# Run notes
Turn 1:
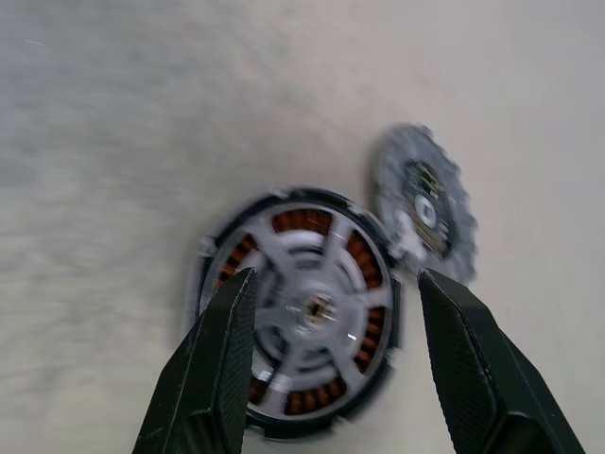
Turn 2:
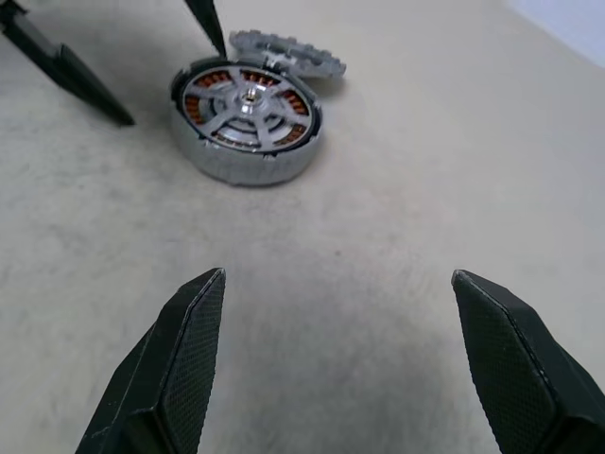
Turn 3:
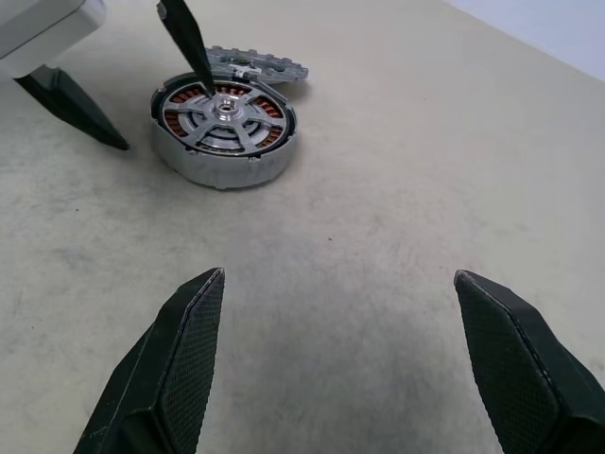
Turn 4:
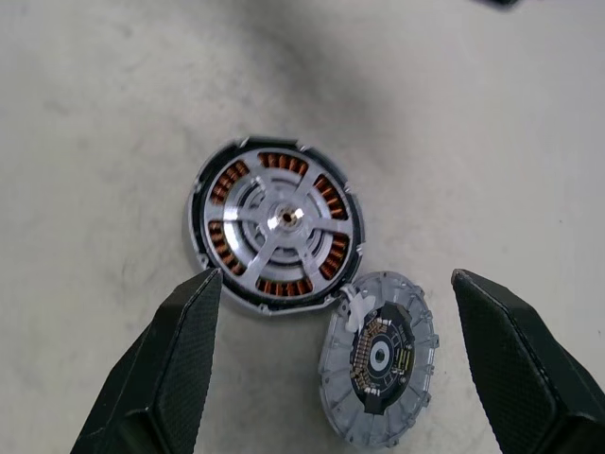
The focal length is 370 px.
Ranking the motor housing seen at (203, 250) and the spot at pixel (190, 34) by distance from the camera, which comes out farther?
spot at pixel (190, 34)
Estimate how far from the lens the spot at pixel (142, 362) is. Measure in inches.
2.7
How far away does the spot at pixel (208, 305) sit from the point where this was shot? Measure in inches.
3.7
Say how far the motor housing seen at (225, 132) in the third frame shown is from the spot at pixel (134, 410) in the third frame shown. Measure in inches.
7.3
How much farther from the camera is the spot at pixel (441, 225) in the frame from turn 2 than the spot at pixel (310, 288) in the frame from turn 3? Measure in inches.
1.7
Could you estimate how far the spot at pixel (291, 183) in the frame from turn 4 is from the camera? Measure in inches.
7.8
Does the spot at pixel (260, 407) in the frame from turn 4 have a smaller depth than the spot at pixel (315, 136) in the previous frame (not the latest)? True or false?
True
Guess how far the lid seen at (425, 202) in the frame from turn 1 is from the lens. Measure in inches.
7.5
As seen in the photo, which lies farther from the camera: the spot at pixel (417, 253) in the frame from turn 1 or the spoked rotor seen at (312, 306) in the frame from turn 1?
spot at pixel (417, 253) in the frame from turn 1
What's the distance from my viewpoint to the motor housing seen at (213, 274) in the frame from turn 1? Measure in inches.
4.7
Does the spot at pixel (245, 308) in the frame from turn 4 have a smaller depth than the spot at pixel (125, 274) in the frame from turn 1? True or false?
False
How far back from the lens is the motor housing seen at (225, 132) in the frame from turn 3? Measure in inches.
8.8
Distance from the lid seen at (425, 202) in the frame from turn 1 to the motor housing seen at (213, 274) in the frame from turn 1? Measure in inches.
4.6
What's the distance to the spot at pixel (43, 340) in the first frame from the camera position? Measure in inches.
4.1
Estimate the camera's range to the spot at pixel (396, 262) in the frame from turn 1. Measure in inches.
6.1
